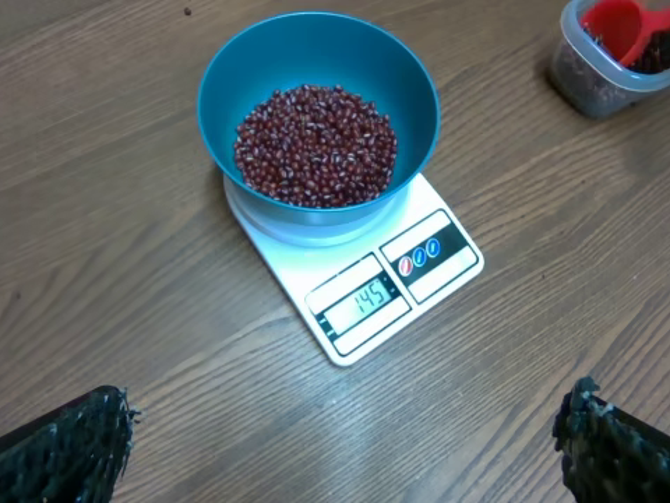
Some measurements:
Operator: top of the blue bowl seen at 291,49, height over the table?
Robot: 0.100 m
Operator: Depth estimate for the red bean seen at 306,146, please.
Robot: 0.351 m
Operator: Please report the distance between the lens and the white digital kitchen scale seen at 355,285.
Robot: 0.352 m
